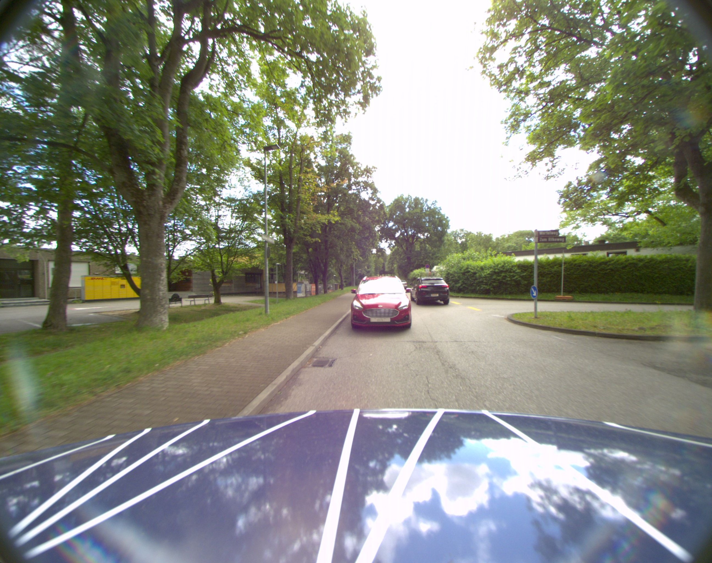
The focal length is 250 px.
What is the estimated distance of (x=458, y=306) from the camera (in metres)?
14.4

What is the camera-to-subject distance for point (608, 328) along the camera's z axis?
22.3ft

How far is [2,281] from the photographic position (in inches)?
757

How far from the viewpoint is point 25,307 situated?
56.6 feet

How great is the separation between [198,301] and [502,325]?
996 inches

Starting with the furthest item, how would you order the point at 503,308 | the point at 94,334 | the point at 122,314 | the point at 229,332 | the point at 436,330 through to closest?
the point at 122,314
the point at 503,308
the point at 94,334
the point at 436,330
the point at 229,332

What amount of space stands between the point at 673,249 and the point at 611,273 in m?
9.82

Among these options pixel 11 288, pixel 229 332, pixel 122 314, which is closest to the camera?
pixel 229 332

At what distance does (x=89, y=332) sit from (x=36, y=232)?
576cm

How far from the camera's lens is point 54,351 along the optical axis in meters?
8.05

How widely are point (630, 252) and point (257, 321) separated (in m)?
28.7

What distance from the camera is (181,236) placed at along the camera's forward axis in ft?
39.3

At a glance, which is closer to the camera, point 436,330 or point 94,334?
point 436,330

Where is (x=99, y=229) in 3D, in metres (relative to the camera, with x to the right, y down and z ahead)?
(-11.44, -2.40, 11.11)

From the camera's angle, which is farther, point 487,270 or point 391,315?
point 487,270

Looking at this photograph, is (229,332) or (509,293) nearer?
(229,332)

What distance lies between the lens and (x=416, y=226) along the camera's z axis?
48.3 meters

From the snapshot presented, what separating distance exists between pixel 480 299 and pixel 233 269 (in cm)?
2035

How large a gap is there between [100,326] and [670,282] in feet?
95.1

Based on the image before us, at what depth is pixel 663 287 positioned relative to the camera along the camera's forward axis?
13.9 meters

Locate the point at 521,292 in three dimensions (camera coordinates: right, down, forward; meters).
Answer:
(11.40, 0.57, 17.40)

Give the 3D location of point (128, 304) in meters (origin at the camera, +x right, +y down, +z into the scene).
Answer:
(-18.39, 1.60, 20.11)

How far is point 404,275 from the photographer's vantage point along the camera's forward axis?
5675 cm
